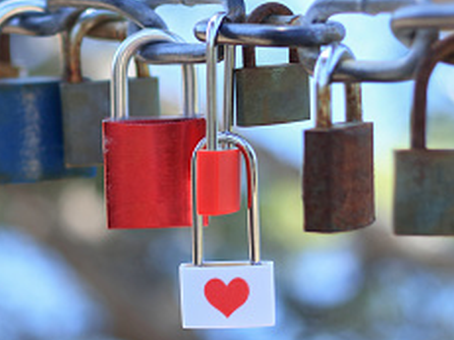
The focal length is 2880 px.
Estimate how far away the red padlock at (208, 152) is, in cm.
106.0
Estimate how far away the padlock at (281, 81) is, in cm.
107.7
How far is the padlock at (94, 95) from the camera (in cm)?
113.5
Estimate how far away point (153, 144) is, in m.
1.082
